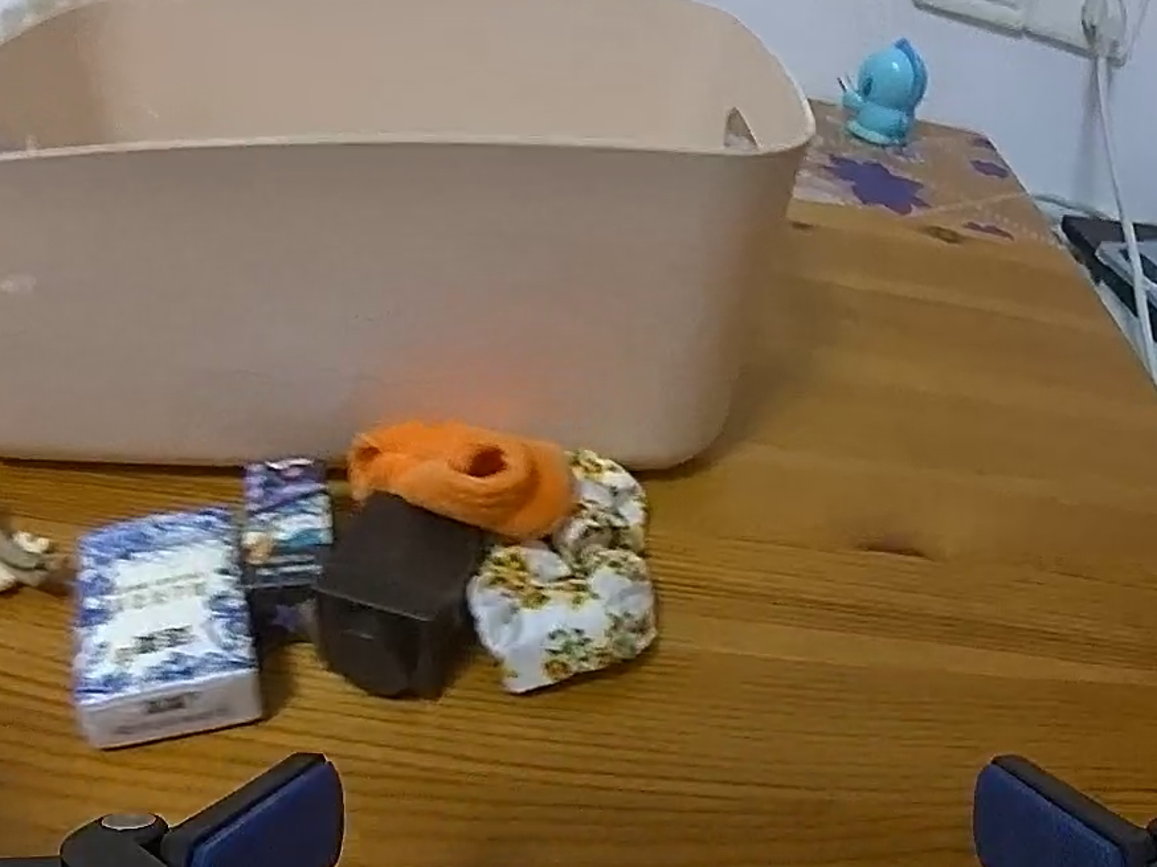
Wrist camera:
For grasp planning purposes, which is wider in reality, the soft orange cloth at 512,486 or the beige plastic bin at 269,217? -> beige plastic bin
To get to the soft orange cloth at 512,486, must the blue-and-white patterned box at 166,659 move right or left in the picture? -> right
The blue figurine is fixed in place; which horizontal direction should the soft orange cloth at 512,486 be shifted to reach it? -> right
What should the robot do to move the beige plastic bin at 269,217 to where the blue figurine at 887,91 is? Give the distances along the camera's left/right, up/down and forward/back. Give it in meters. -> right: 0.237, up: 0.203, forward: 0.354
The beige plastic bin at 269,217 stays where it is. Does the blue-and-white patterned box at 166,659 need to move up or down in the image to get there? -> up
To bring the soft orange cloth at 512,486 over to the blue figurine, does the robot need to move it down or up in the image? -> up
